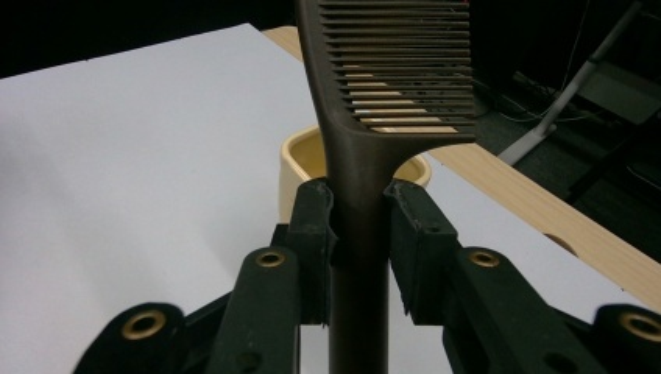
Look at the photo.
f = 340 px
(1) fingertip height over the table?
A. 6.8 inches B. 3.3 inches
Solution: A
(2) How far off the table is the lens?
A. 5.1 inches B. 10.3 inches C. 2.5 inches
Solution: B
